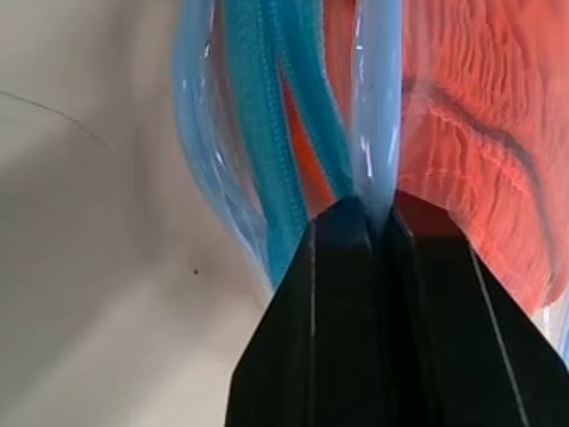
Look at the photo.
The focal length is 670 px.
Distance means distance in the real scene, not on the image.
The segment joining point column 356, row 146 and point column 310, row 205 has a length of 1.7 cm.
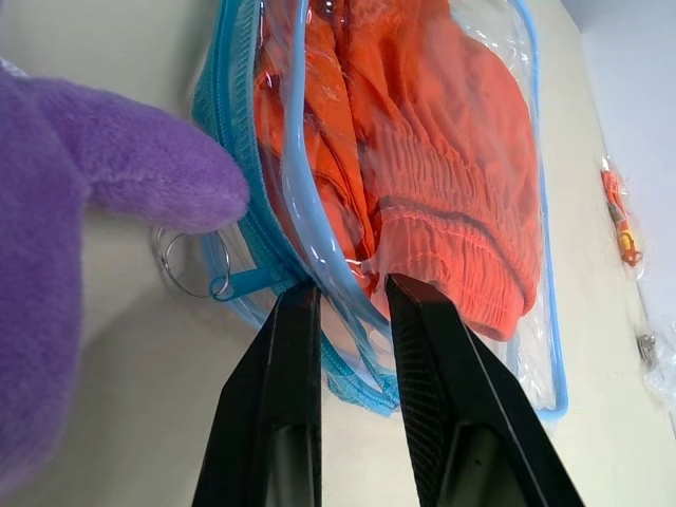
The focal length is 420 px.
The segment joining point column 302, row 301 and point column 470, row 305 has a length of 7.3 cm.
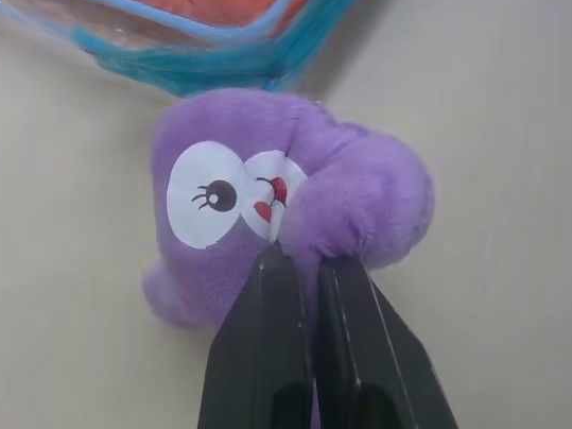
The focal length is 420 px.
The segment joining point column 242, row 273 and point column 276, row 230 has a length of 1.4 cm.
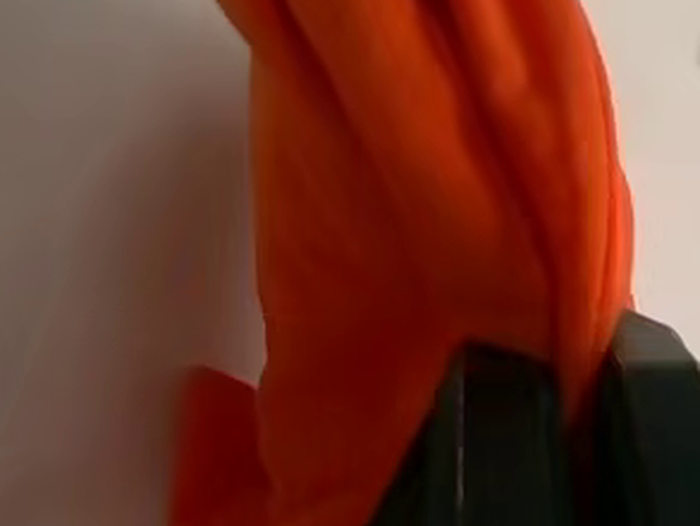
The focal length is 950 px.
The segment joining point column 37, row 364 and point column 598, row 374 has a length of 16.0 cm.
